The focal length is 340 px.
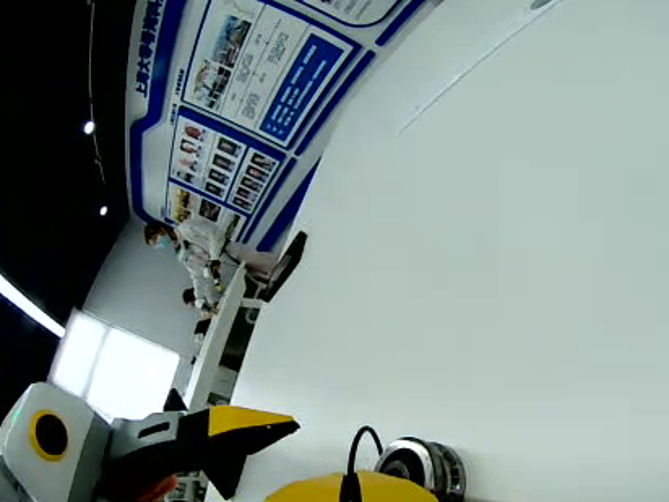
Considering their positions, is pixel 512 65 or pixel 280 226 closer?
pixel 512 65

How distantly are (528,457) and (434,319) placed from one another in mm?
98

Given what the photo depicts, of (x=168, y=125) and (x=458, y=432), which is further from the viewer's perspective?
(x=168, y=125)

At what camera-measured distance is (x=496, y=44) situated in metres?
0.281

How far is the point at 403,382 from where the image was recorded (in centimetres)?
17.7

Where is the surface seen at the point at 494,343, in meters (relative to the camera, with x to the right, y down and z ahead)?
(0.070, 0.038, 0.134)

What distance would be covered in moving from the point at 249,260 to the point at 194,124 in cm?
143.0

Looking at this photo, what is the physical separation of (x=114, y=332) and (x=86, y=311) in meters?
0.487

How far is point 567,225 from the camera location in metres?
0.125

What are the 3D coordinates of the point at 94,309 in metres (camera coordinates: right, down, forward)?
(-2.984, 0.581, 3.474)

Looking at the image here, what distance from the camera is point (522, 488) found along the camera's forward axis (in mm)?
83

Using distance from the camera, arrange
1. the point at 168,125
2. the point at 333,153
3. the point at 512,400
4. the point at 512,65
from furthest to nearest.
the point at 168,125 → the point at 333,153 → the point at 512,65 → the point at 512,400

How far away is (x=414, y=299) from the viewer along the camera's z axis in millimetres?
209

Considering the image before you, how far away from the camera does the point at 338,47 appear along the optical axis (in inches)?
77.07

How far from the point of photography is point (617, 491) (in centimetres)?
5.4

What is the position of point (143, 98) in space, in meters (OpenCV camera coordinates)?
(-1.667, -1.421, 2.495)

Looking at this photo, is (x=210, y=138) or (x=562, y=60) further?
(x=210, y=138)

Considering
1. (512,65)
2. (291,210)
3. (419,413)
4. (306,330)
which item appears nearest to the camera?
(419,413)

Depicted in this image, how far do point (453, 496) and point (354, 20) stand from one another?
2.268m

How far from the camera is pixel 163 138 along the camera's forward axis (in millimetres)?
2886

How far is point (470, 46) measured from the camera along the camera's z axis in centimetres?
34.8

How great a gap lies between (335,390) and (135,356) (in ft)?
13.530

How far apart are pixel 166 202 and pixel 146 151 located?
792mm
